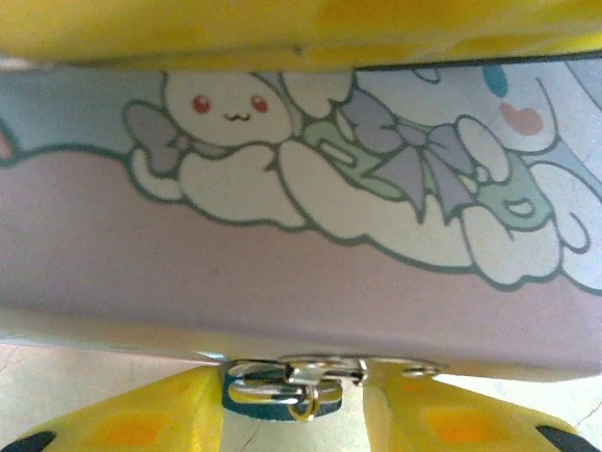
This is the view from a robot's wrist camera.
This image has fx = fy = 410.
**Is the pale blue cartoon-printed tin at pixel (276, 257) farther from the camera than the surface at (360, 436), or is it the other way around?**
the surface at (360, 436)

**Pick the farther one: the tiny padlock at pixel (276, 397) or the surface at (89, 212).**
the tiny padlock at pixel (276, 397)

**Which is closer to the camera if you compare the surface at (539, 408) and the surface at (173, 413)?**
the surface at (173, 413)

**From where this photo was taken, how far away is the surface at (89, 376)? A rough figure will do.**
approx. 91 millimeters

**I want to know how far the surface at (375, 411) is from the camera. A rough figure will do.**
approx. 78 millimeters

